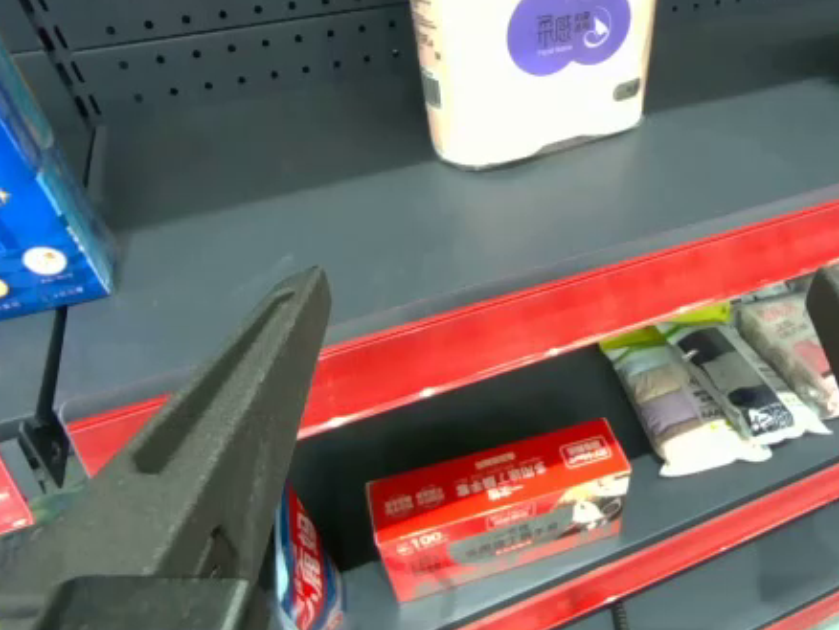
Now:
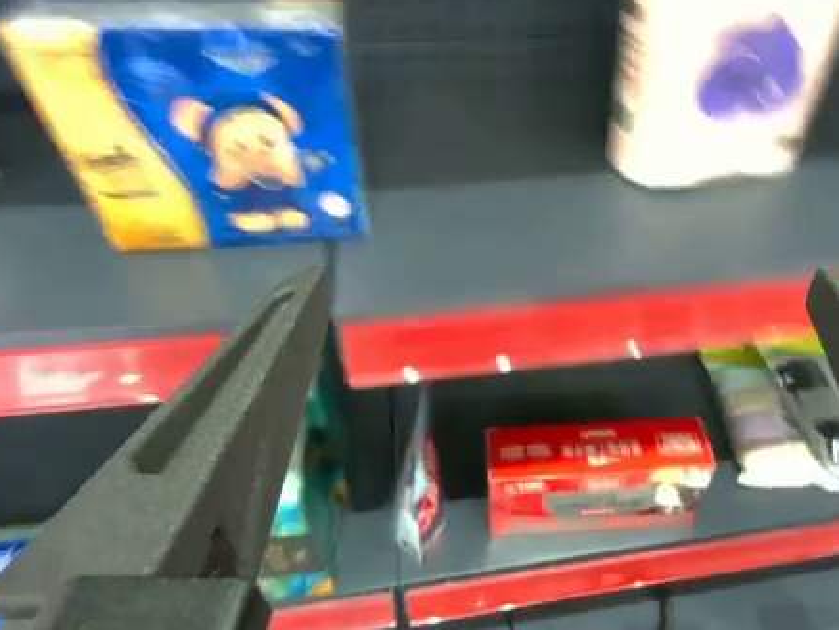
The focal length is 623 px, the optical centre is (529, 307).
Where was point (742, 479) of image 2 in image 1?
[664, 471]
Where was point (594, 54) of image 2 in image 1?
[401, 27]
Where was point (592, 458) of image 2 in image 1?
[493, 491]
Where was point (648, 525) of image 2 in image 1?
[573, 546]
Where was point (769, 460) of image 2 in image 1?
[688, 445]
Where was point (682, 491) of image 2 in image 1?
[601, 503]
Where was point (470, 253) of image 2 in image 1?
[254, 290]
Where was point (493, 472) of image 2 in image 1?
[380, 534]
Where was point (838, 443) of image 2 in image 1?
[755, 411]
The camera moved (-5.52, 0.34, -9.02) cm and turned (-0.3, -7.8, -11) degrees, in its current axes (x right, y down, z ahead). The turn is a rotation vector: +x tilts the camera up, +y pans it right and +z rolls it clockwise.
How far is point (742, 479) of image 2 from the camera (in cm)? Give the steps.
Same point in image 1: (664, 471)
Lens distortion: small
Corrected for the turn = (664, 471) rotated by (0.3, 7.8, 11) degrees = (720, 505)
Disparity in y = 505 - 479 = 26 px
Pixels from centre = 505 - 307 = 198 px
Depth = (focal length × move down - pixels from centre × move ahead) / disparity = (623 × 0.34 - 198 × (-9.02)) / 26 = (211.82 - (-1785.96)) / 26 = 1997.78 / 26 = 76.8 cm
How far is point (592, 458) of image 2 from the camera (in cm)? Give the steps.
Same point in image 1: (493, 491)
Lens distortion: small
Corrected for the turn = (493, 491) rotated by (0.3, 7.8, 11) degrees = (543, 485)
Disparity in x = 543 - 592 = -49 px
Pixels from centre = 543 - 529 = 14 px
Depth = (focal length × move right - pixels from centre × move ahead) / disparity = (623 × (-5.52) - 14 × (-9.02)) / (-49) = (-3438.96 - (-126.28)) / (-49) = -3312.68 / (-49) = 67.6 cm
